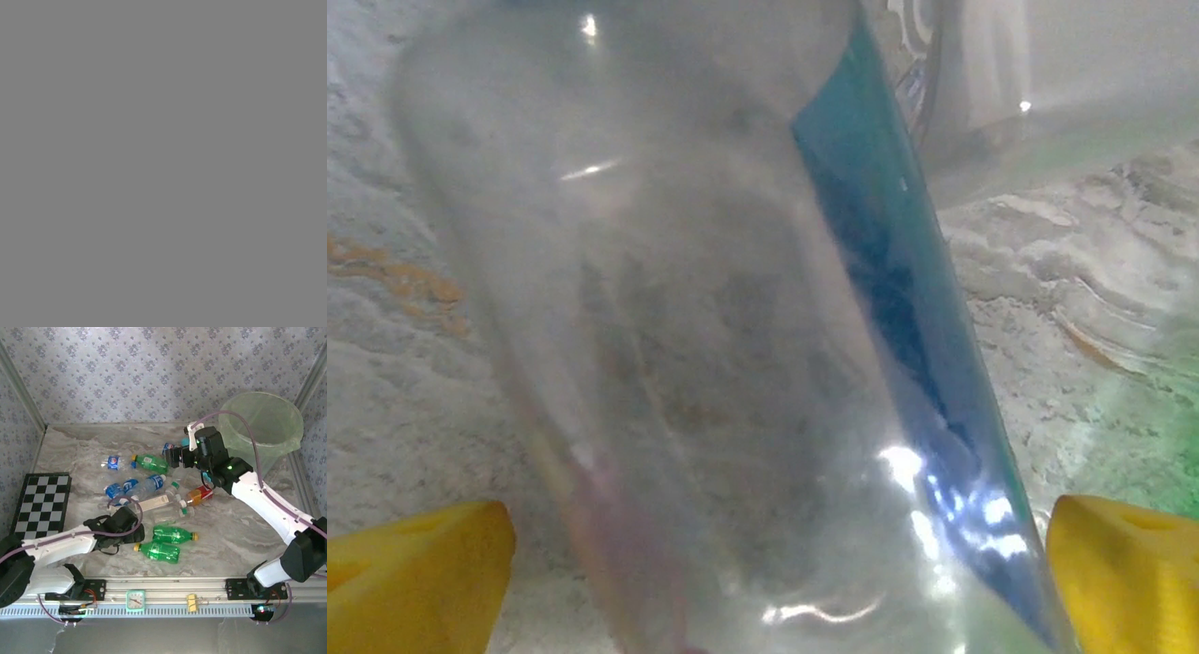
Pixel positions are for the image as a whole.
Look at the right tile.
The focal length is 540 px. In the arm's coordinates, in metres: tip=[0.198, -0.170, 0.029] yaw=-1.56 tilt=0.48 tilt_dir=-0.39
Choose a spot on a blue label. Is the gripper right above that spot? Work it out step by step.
Blue label: at (906, 300)
Where the gripper would land: (763, 502)
Error right in the picture ≈ 0.027 m
Error up in the picture ≈ 0.040 m
Picture right, in the arm's axes = (cos(yaw), sin(yaw)) = (cos(-1.56), sin(-1.56)) = (0.011, -1.000)
Picture up, in the arm's axes = (-sin(yaw), cos(yaw)) = (1.000, 0.011)
Move = error right × picture right + error up × picture up = 0.027 × (0.011, -1.000) + 0.040 × (1.000, 0.011) = (0.040, -0.027) m
New position = tip + move = (0.198, -0.170) + (0.040, -0.027) = (0.238, -0.197) m
Distance to move = √(0.040² + (-0.027)²) = 0.048 m
Lined up (within 0.02 m)? 0.048 ≥ 0.02, so no
